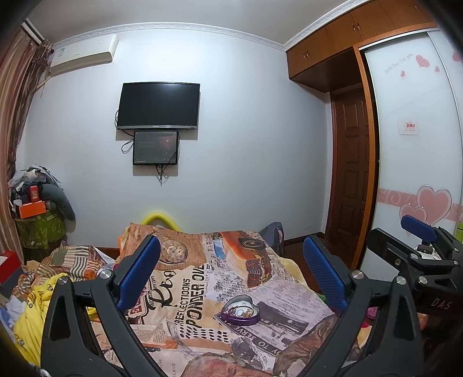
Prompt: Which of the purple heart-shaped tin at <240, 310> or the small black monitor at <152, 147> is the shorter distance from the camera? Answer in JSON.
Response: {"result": "purple heart-shaped tin"}

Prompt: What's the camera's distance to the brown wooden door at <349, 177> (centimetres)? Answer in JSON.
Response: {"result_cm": 178.7}

